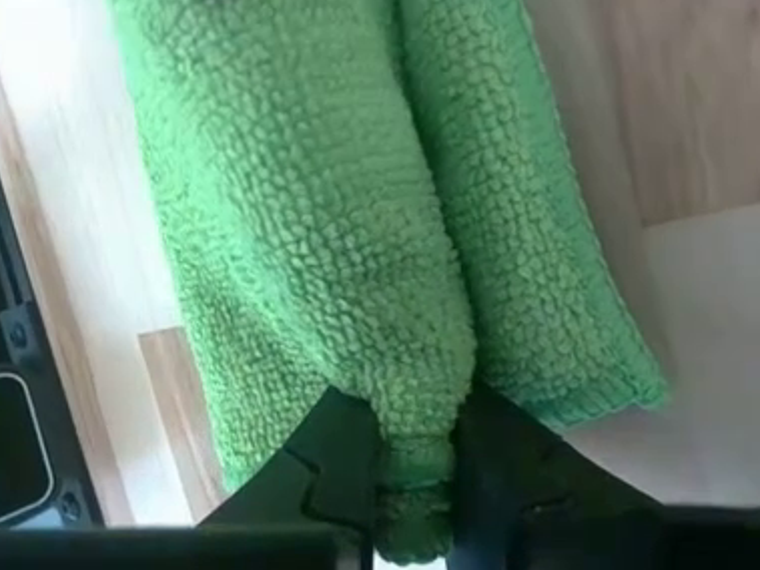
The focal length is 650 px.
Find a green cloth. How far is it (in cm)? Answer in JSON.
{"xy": [377, 233], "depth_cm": 8.8}
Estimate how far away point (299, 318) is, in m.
0.091
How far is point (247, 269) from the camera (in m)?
0.098
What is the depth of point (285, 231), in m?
0.089
